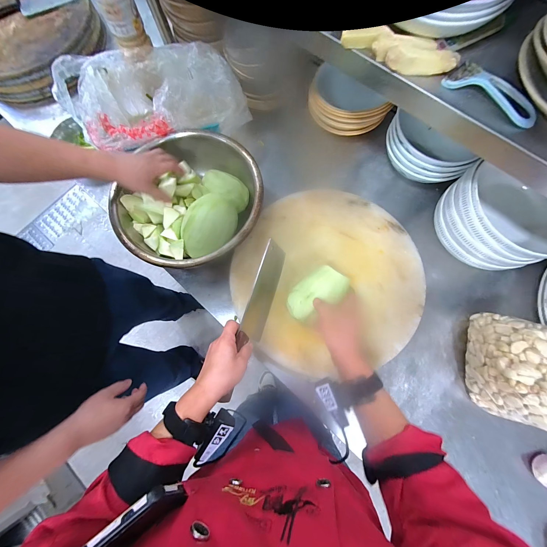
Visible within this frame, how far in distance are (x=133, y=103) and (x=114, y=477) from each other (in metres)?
0.889

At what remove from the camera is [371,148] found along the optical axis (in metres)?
0.710

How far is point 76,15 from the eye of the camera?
756mm

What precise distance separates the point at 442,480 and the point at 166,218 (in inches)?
26.09

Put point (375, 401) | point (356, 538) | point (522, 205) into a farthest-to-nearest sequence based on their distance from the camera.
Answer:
1. point (522, 205)
2. point (375, 401)
3. point (356, 538)

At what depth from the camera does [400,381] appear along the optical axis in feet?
1.811

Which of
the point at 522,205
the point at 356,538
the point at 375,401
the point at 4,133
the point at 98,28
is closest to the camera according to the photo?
the point at 356,538

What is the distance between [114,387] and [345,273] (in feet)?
1.792

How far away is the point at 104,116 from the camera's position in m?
0.589

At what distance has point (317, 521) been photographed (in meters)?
0.216

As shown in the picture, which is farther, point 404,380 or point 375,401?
point 404,380

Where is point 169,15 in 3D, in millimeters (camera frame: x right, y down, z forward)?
(-294, -733, 679)

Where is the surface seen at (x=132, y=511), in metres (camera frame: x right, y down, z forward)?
(-0.118, 0.200, 0.201)

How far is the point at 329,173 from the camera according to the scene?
735 mm

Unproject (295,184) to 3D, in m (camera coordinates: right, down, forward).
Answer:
(0.065, -0.263, 0.705)

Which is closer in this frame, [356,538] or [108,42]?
[356,538]

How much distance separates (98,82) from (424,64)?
752 millimetres

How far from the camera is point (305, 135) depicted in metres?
0.751

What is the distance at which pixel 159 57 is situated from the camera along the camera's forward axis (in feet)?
2.112

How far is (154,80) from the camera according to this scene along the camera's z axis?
0.688 meters

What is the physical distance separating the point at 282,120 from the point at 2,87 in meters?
0.886

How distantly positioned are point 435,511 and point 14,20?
1.595 m

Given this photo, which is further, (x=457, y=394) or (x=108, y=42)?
(x=108, y=42)
